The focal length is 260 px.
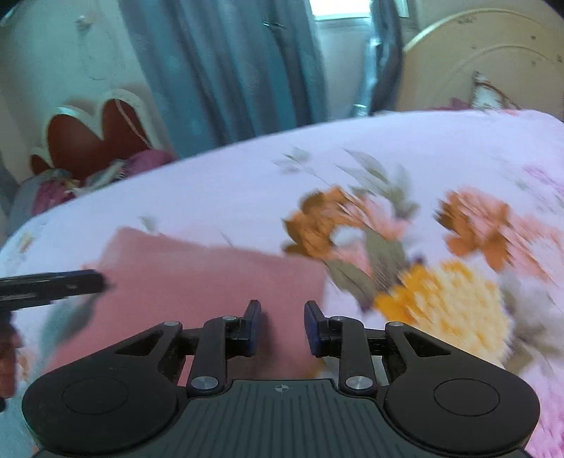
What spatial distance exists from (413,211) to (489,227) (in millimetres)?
86

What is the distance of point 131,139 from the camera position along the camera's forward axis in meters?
1.244

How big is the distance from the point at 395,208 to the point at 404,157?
0.338 ft

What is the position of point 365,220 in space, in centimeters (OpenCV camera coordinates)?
(8.4, -2.5, 25.3)

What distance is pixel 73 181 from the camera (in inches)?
52.32

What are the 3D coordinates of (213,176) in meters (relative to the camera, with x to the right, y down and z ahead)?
(-0.103, -0.104, 0.378)

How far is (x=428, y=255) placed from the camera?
0.677 feet

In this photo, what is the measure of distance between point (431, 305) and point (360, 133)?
288 millimetres

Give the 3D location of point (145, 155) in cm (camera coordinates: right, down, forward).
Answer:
(-76.7, -50.7, 128.2)

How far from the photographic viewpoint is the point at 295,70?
3.077 ft

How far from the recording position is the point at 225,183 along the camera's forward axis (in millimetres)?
356

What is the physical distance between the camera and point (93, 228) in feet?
1.278

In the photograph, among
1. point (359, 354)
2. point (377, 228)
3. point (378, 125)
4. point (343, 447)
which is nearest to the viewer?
point (343, 447)

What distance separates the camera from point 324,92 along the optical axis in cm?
97.9

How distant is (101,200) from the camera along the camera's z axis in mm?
461

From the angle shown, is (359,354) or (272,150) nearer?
(359,354)

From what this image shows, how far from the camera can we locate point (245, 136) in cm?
121.8

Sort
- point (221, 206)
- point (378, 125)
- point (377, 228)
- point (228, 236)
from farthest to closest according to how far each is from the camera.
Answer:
point (378, 125), point (221, 206), point (228, 236), point (377, 228)

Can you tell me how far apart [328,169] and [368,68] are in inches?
37.43

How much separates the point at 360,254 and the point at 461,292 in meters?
0.098

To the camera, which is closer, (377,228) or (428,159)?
(377,228)

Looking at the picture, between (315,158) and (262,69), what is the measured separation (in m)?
0.913

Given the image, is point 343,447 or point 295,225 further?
point 295,225
